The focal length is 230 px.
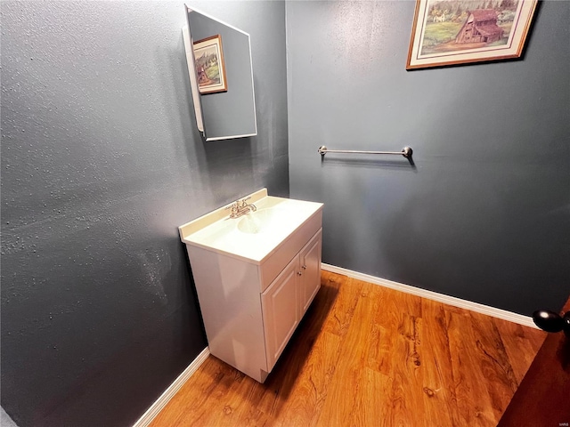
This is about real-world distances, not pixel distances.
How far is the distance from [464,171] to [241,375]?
175cm

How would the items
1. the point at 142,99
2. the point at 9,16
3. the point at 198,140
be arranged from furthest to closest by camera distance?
the point at 198,140 > the point at 142,99 > the point at 9,16

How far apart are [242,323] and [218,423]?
0.46 meters

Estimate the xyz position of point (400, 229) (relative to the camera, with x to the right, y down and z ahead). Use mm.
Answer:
(840, 120, 1661)

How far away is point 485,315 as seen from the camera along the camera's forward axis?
1567 mm

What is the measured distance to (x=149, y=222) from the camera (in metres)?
0.93

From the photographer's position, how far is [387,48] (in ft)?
4.44

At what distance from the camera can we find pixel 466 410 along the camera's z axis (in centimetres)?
107

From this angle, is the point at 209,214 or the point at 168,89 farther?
the point at 209,214

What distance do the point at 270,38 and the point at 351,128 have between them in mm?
776

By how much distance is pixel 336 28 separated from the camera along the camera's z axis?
56.3 inches

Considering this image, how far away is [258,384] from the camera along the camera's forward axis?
121cm

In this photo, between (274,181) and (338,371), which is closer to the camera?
(338,371)

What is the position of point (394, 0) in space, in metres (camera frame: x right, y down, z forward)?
(0.61, -1.18, 1.26)

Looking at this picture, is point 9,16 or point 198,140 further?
point 198,140

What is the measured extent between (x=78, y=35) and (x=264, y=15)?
3.54 ft

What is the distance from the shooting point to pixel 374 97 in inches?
57.9

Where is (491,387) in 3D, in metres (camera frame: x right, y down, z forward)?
(1.04, 0.88, 1.15)

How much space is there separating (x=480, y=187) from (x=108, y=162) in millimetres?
1863

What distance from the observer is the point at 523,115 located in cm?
118

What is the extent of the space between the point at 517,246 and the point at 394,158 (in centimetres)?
89

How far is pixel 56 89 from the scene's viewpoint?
642mm

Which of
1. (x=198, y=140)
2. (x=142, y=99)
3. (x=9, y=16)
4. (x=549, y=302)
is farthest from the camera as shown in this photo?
(x=549, y=302)
